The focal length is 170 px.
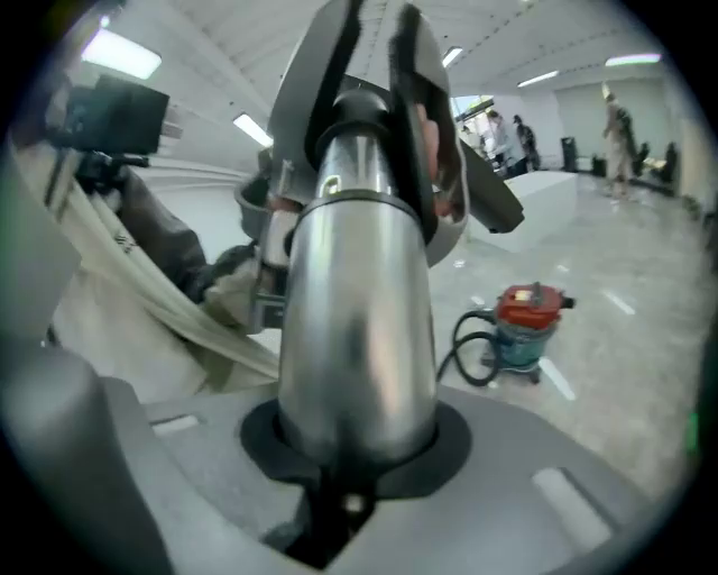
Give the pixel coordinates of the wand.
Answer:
[360,315]

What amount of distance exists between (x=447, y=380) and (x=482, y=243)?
1.700 m

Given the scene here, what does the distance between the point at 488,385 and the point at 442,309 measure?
0.687m

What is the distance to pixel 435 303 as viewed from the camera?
136.8 centimetres

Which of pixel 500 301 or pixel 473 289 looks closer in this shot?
pixel 500 301

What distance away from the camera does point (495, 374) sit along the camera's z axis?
652 millimetres

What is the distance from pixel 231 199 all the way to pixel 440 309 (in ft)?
13.422

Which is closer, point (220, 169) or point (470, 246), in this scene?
point (470, 246)

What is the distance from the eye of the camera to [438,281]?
5.226ft

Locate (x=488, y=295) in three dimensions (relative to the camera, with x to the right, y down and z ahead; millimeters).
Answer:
(1021, 64, 1147)

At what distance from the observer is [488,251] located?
62.07 inches

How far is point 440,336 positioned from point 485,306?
1.402 ft

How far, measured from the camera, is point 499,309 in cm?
63.7

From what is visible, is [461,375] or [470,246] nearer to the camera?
[461,375]

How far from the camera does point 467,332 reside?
3.312 ft

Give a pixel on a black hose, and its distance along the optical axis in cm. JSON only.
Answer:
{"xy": [472, 348], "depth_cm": 90.3}

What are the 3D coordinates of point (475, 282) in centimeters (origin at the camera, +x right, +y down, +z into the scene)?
(103.0, -4.8, 133.4)

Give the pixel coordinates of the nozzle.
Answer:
(369, 122)

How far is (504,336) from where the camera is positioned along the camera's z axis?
0.618 m

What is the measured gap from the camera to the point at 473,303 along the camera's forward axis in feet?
3.839
